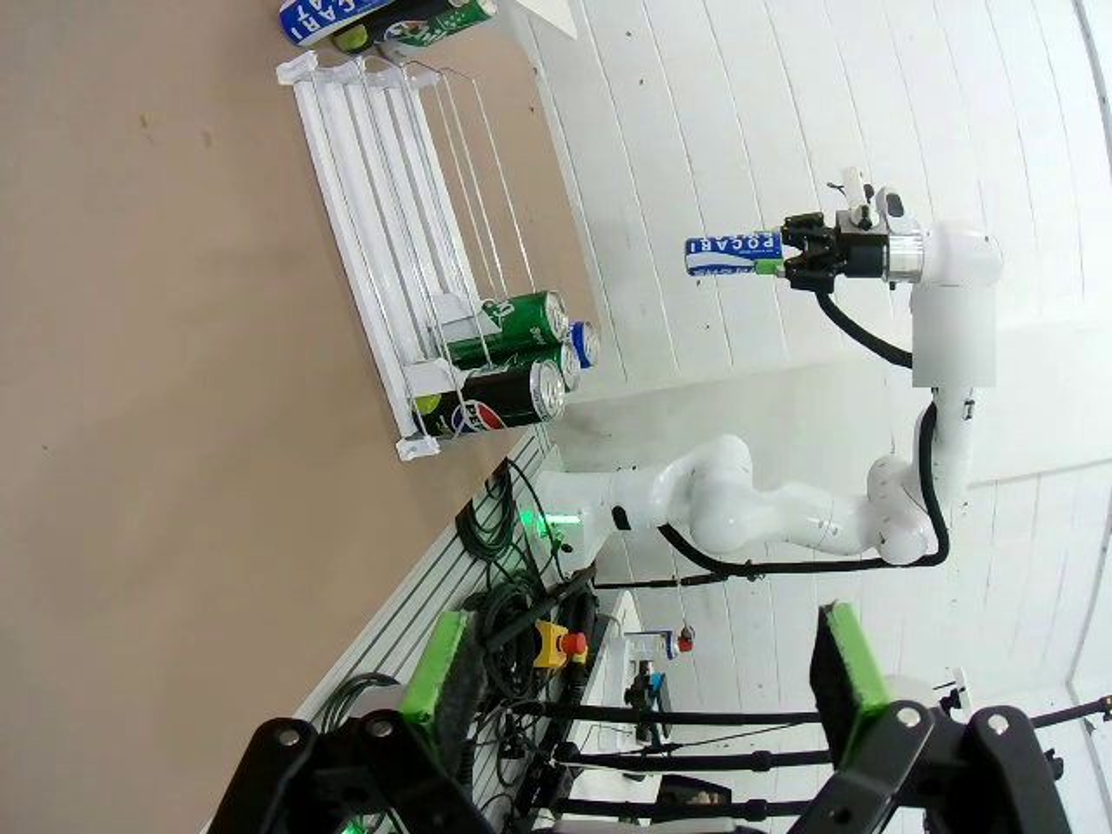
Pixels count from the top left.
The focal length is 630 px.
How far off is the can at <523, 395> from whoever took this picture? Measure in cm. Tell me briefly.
The camera sees the can at <523, 395> at a depth of 52.6 cm.
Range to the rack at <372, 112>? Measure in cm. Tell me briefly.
The rack at <372, 112> lies at roughly 56.7 cm from the camera.
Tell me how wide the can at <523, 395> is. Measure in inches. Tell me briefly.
To grasp the can at <523, 395>, the gripper must open about 2.0 in.
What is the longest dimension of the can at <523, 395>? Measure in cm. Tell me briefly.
A ruler laid along the can at <523, 395> would read about 13.6 cm.
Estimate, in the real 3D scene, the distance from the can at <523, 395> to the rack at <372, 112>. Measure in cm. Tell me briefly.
The can at <523, 395> and the rack at <372, 112> sit about 33.5 cm from each other.
